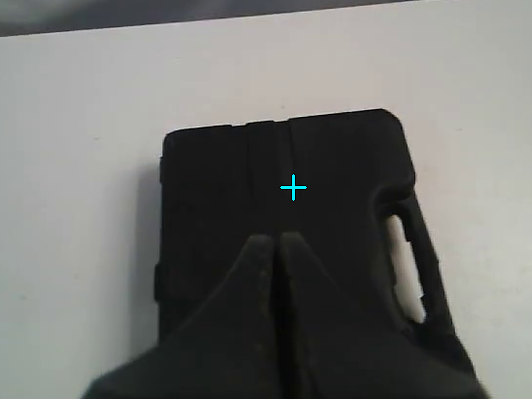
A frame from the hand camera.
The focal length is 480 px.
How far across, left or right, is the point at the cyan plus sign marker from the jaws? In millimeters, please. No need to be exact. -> 16mm to the right
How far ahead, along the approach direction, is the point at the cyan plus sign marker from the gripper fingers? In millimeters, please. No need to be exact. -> about 258mm
